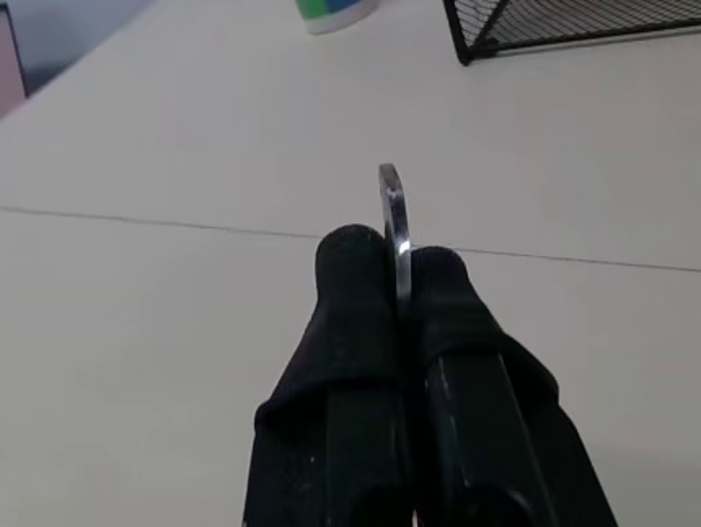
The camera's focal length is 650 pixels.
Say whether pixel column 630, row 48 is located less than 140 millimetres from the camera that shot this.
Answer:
nope
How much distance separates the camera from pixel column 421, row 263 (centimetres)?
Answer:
8.8 centimetres from the camera.
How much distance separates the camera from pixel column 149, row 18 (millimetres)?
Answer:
It's 687 millimetres away.
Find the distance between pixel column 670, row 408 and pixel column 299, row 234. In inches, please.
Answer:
approx 6.6 inches
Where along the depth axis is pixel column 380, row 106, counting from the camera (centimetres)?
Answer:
Approximately 36.1 centimetres.
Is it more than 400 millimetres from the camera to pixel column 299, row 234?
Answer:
nope
